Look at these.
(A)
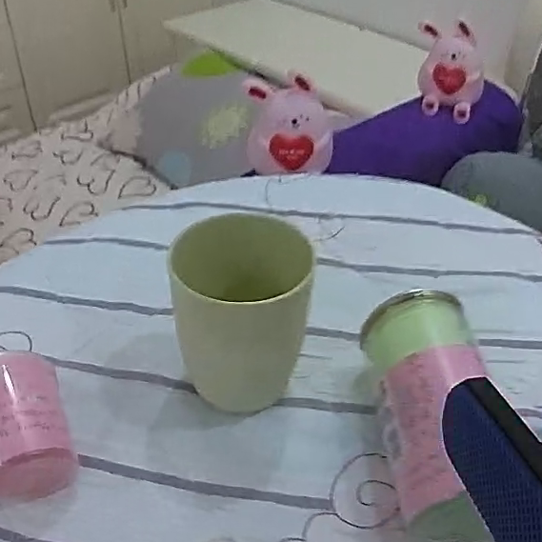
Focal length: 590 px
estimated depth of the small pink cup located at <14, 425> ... 28.5 centimetres
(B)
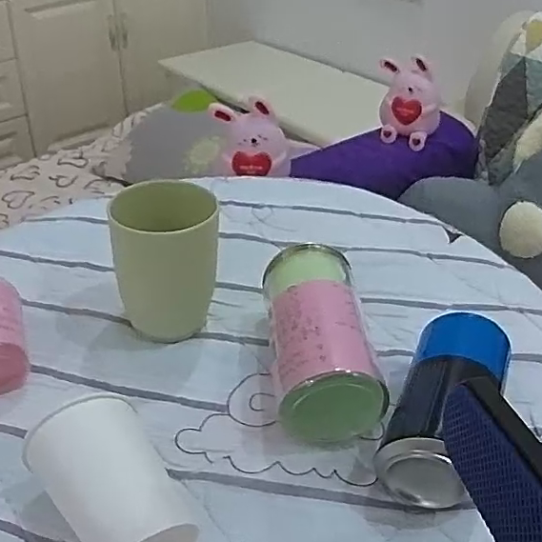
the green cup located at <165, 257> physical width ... 7.2 centimetres
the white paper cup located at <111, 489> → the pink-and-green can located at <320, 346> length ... 14.4 centimetres
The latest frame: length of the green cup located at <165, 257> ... 12.0 centimetres
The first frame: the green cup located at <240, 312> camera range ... 28.1 centimetres
